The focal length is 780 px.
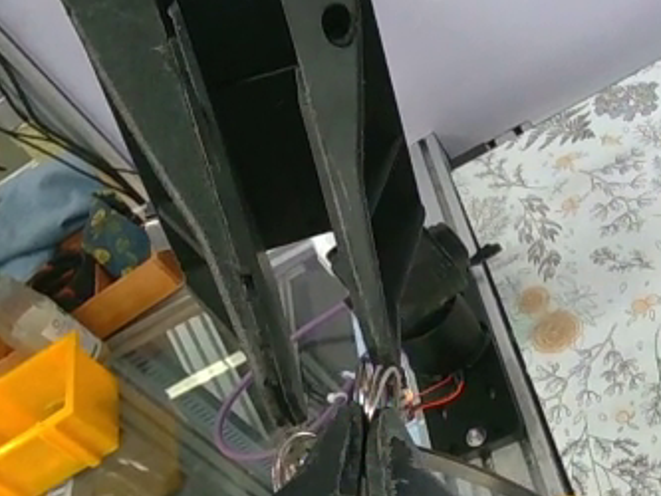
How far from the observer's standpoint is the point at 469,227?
719 millimetres

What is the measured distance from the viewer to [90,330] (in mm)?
904

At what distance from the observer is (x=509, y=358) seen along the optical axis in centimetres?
59.2

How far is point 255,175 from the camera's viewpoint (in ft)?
0.71

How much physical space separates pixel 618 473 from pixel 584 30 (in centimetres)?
47.9

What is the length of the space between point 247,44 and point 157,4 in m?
0.03

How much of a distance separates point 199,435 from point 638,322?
1.339 feet

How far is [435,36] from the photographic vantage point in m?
0.78

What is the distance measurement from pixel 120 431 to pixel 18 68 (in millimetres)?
361

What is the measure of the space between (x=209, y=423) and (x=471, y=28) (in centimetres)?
46.0

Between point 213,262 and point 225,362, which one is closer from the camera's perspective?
point 213,262

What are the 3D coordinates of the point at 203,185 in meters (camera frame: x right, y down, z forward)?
(-0.027, -0.013, 0.172)

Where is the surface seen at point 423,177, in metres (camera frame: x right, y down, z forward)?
(0.096, -0.071, 0.805)

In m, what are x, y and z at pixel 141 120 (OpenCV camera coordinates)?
(-0.041, -0.028, 0.177)

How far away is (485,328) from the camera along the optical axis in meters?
0.61

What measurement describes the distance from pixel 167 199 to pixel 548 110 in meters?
0.70

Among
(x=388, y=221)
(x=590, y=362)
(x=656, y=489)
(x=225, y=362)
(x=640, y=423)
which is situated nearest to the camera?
(x=388, y=221)

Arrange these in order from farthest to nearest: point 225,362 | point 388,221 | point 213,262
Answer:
point 225,362 → point 388,221 → point 213,262

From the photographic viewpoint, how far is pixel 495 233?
2.293 ft

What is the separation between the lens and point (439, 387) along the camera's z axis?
1.950 feet

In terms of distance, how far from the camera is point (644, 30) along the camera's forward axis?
79.2cm

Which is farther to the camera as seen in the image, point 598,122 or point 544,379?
point 598,122

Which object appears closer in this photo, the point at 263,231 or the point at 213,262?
the point at 213,262
